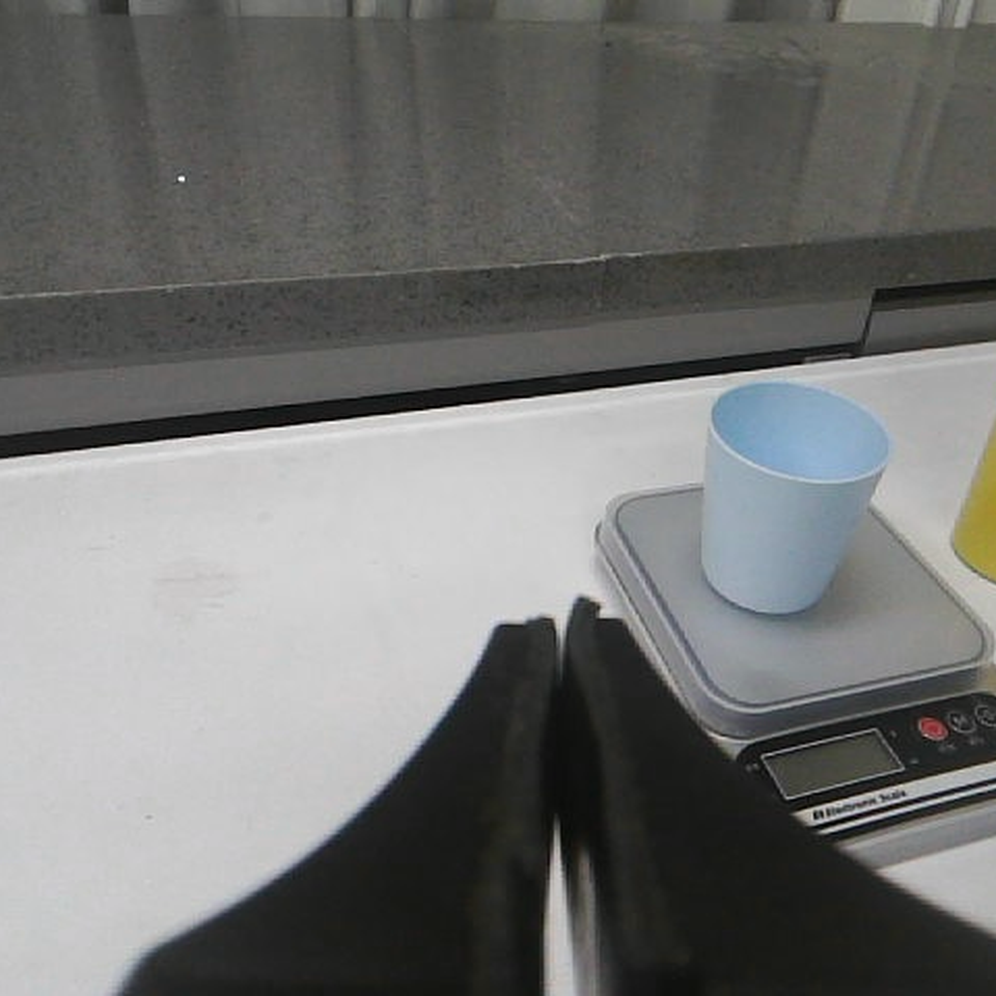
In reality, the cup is 6.6 cm wide.
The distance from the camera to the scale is 42.8 cm.
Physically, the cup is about 10.0 cm in length.
